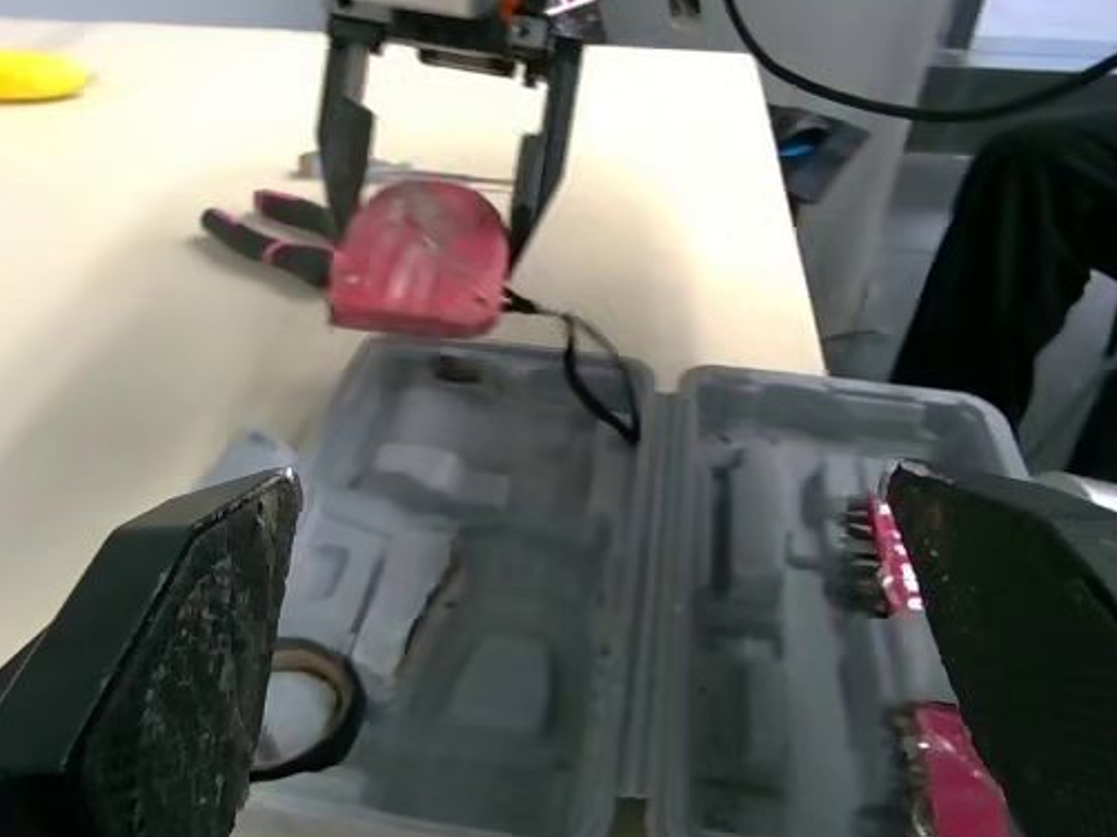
Query: The tape measure — how wide is it in reality? [m]
Result: 0.059 meters
Query: Estimate depth: the tape measure. [m]
Result: 0.292 meters
